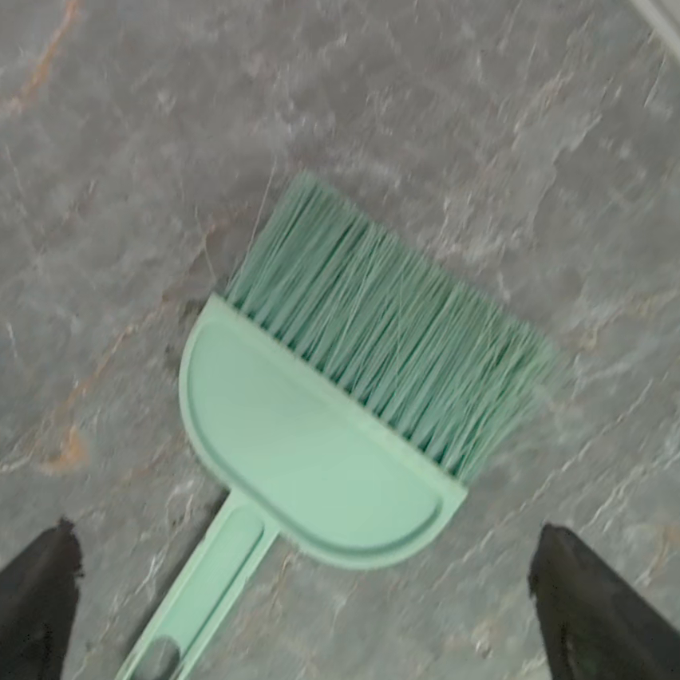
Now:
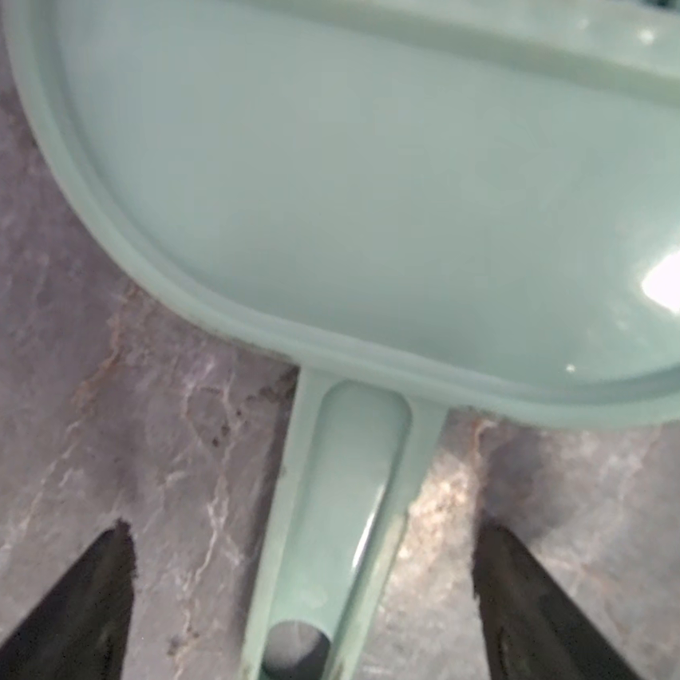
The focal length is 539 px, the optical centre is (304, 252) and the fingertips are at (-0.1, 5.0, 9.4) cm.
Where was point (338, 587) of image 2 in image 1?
[195, 623]
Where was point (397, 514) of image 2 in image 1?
[239, 585]
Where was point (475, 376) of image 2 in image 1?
[292, 524]
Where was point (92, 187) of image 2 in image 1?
[185, 395]
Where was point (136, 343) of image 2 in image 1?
[164, 461]
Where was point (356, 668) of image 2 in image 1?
out of view
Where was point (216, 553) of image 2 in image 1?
[144, 588]
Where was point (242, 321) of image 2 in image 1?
[216, 464]
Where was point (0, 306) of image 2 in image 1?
[116, 421]
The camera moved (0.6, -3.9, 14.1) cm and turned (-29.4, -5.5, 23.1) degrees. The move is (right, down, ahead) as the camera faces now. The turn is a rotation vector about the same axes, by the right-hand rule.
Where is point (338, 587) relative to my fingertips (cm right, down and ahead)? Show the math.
Match in image 1: (195, 623)
Lens distortion: small
Corrected for the turn = (195, 623) rotated by (29.4, 5.5, -23.1) degrees = (338, 306)
Parallax in y = 306 − 587 = -281 px
Pixels from centre = 306 − 252 = 54 px
Depth = (focal length × move down − pixels from centre × move ahead) / parallax = (539 × (-3.9) − 54 × 14.1) / (-281) = (-2102.1 − 761.4) / (-281) = -2863.5 / (-281) = 10.2 cm
Right of the camera ≈ 0.6 cm
Down from the camera ≈ 5.9 cm
From the fingertips = (right, down, depth) − fingertips = (0.6, 5.9, 10.2) − (-0.1, 5.0, 9.4) = (0.7, 0.9, 0.8) cm
If I closed now, would that point be between the fingertips? maybe
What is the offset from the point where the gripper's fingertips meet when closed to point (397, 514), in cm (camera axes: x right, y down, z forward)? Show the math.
Match in image 1: (239, 585)
Lens distortion: small
Corrected for the turn = (239, 585) rotated by (29.4, 5.5, -23.1) degrees = (361, 269)
Parallax in y = 269 − 514 = -245 px
Pixels from centre = 269 − 252 = 17 px
Depth = (focal length × move down − pixels from centre × move ahead) / parallax = (539 × (-3.9) − 17 × 14.1) / (-245) = (-2102.1 − 239.7) / (-245) = -2341.8 / (-245) = 9.6 cm
Right of the camera ≈ 1.7 cm
Down from the camera ≈ 4.4 cm
From the fingertips = (right, down, depth) − fingertips = (1.7, 4.4, 9.6) − (-0.1, 5.0, 9.4) = (1.8, -0.6, 0.2) cm
If I closed now, would that point be between the fingertips? yes
